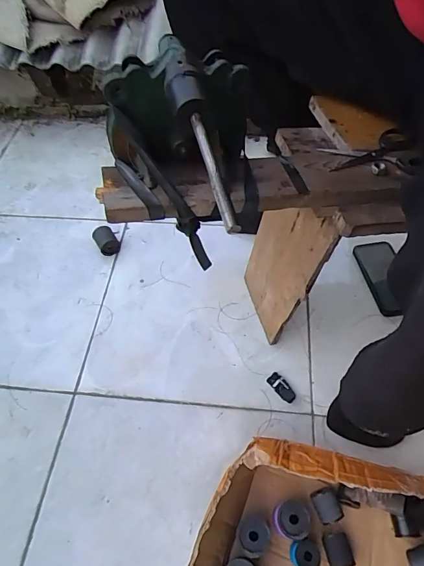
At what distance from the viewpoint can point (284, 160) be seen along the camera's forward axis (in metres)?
0.429

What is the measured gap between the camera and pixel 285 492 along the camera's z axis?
0.559 metres

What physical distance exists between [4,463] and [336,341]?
589 millimetres

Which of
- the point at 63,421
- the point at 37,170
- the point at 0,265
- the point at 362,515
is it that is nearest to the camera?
the point at 362,515

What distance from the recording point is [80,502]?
0.551 meters

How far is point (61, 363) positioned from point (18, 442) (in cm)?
13.9

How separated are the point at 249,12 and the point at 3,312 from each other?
66.5 centimetres

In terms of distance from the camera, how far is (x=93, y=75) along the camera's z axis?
104.7 centimetres

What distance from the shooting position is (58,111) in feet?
3.669

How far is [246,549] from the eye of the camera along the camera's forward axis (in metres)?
0.471

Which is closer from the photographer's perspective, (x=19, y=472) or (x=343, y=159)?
(x=343, y=159)

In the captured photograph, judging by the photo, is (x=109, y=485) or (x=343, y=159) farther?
(x=109, y=485)

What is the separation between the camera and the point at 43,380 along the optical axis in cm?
66.3

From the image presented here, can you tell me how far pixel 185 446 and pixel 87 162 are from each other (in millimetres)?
767

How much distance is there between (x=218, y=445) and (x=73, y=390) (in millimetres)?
265

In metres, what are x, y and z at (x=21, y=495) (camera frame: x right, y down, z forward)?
(-0.283, 0.314, 0.560)

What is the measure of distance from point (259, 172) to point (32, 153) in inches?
34.10

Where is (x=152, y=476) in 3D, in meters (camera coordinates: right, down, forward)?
(-0.090, 0.290, 0.568)

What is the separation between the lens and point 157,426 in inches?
24.01

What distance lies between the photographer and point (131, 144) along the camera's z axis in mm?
362

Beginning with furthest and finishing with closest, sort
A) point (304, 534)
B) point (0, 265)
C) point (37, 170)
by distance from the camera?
point (37, 170) → point (0, 265) → point (304, 534)

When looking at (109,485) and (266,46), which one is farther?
(109,485)

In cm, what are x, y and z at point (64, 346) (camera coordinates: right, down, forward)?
(-27.1, 11.6, 69.6)
